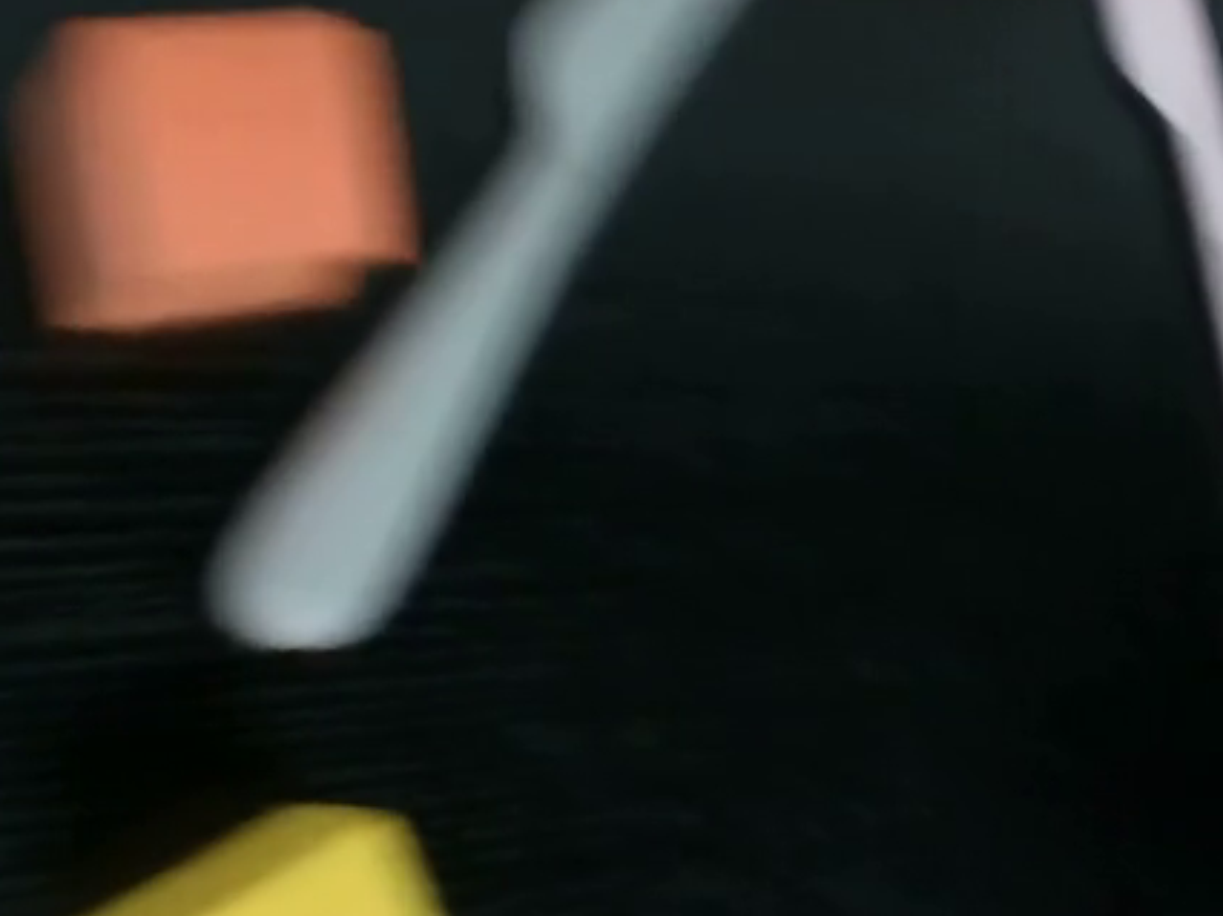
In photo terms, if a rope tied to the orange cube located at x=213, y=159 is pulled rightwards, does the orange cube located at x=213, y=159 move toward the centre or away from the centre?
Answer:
Toward the centre
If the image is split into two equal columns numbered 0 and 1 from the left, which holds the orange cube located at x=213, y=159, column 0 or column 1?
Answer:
Column 0
